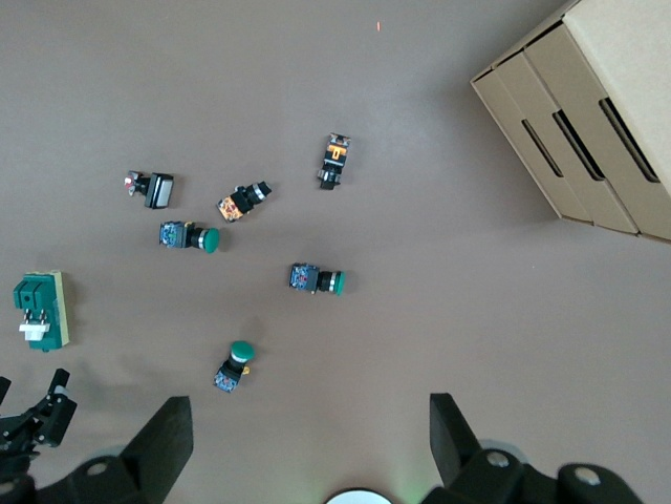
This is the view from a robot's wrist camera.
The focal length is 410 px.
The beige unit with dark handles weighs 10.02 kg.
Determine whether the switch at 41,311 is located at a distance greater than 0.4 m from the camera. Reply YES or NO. YES
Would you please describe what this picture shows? Several small switch-like parts and a green component lie scattered on a plain surface, with a beige drawer unit at the upper right and black gripper parts along the bottom edge.
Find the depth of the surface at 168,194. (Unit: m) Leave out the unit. 0.59
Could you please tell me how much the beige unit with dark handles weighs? The beige unit weighs 10.02 kg.
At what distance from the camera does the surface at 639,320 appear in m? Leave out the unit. 0.63
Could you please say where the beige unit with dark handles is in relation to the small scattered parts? To their right
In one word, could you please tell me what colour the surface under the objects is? Grey
